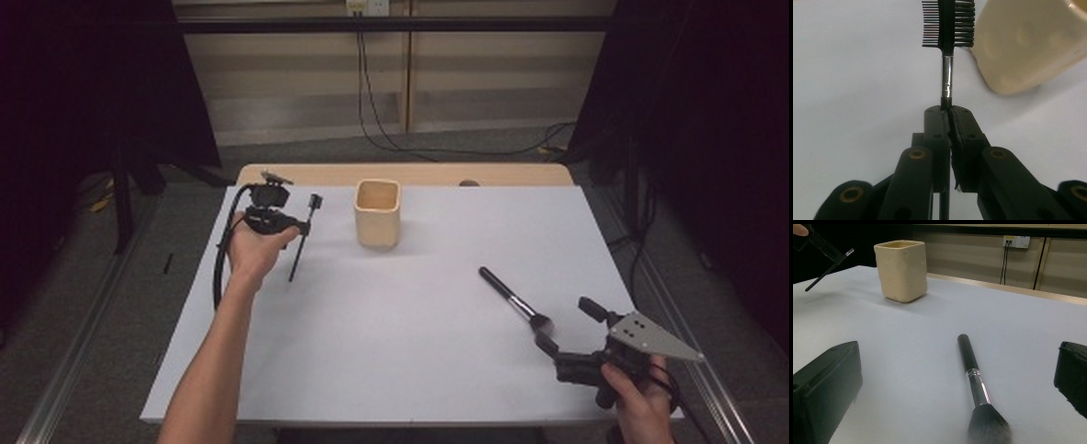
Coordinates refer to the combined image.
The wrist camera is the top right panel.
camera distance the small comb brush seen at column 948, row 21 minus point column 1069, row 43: -5cm
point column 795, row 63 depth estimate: 18cm
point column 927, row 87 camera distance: 20cm
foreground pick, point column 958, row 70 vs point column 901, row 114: Point column 901, row 114
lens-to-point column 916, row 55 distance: 21cm
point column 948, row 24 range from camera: 9cm
